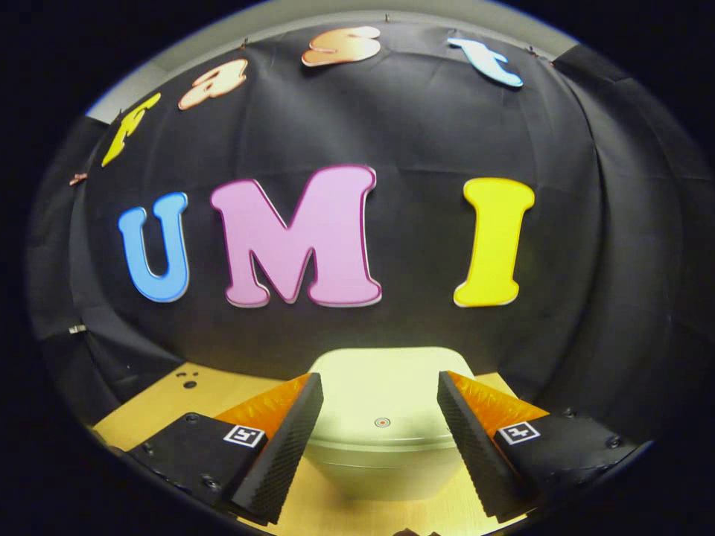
Which of the two, point (295, 258) or point (291, 397), is further from the camera? Answer: point (295, 258)
How much deeper does point (264, 231) sit in the image than point (426, 155)? I need it in cm. Leave out the unit. Answer: 6.0
What distance separates point (264, 237) from the camera? I need it in cm. Leave out the unit. Answer: 44.8
